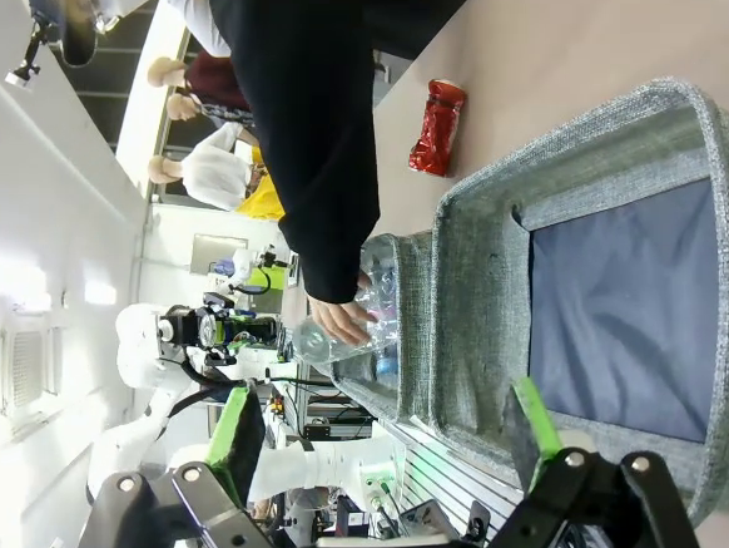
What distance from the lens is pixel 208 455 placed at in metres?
0.105

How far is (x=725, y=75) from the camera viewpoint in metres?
0.201

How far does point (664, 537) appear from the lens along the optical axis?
0.066 m

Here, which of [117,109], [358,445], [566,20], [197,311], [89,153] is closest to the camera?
[566,20]

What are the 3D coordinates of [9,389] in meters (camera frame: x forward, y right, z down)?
(2.081, -2.163, 0.698)

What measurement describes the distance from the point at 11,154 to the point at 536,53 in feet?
9.726

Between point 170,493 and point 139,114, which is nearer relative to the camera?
point 170,493

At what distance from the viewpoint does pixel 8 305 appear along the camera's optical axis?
2165 mm

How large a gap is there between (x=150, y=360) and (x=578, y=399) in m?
0.735

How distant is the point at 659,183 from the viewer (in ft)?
0.827

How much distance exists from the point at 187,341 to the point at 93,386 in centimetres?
365.8

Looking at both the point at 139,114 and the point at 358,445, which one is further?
the point at 139,114

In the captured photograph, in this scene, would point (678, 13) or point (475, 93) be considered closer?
point (678, 13)

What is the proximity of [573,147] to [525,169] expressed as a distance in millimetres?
57

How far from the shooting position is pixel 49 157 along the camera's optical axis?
104.59 inches

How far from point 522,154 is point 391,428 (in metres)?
0.877

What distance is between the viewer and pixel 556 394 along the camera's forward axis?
1.141ft

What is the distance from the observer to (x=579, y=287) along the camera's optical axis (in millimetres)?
334

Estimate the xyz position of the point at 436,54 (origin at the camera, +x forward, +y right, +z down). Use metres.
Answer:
(0.655, 0.114, -0.348)

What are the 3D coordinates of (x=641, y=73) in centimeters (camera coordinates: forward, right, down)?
(27.5, 21.1, -15.3)

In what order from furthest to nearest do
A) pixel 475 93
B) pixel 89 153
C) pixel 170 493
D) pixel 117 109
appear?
1. pixel 117 109
2. pixel 89 153
3. pixel 475 93
4. pixel 170 493

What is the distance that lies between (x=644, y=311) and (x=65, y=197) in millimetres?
3842

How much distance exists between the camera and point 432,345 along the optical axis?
402 mm
